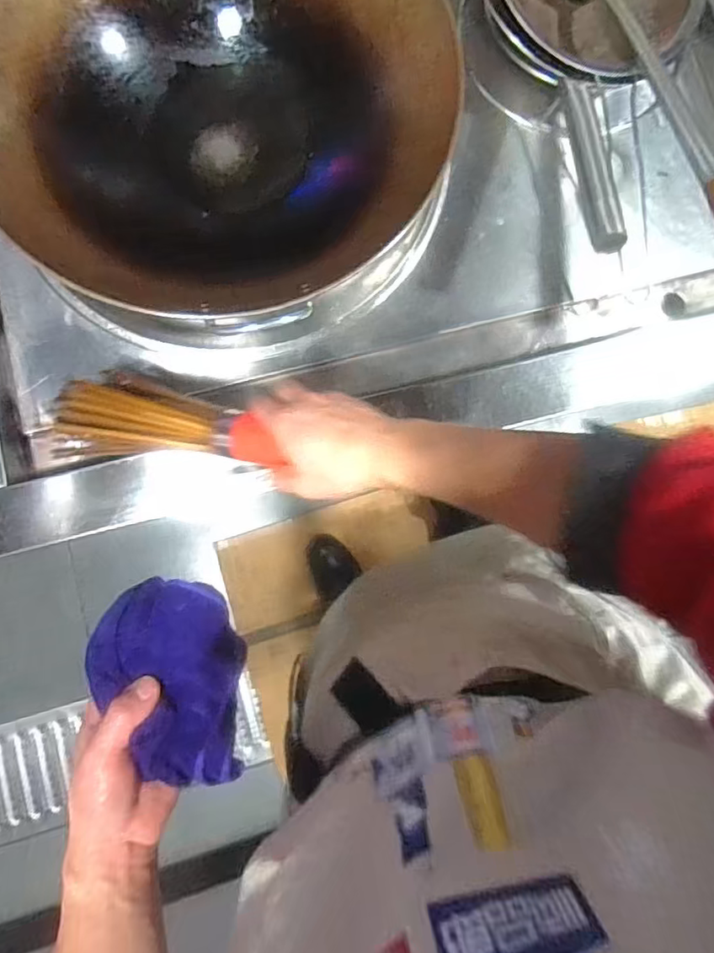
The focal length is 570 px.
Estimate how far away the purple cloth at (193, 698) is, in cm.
42.3
